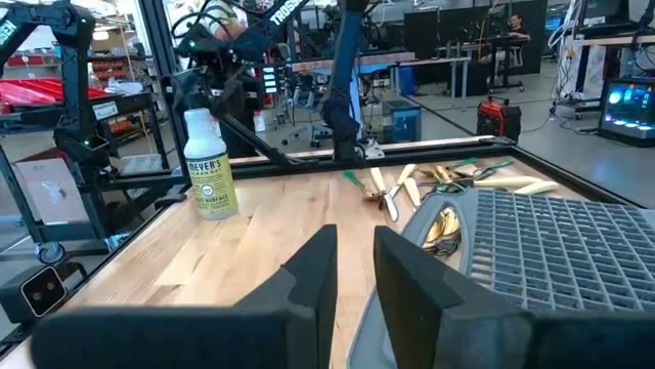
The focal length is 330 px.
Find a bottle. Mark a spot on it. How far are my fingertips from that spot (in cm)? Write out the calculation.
Where the fingertips would meet: pixel (358, 238), depth: about 10.9 cm
Bottle: pixel (210, 168), depth: about 53.7 cm
Forward = object depth - fingertip depth = 53.7 - 10.9 = 42.8 cm
Right of the fingertips: about -19.8 cm
Down from the fingertips: about -4.0 cm
Distance = sqrt(forward^2 + right^2 + down^2) = sqrt(42.8^2 + (-19.8)^2 + (-4.0)^2) = 47.3 cm
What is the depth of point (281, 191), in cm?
66.6
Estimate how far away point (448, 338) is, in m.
0.056
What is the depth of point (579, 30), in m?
3.516
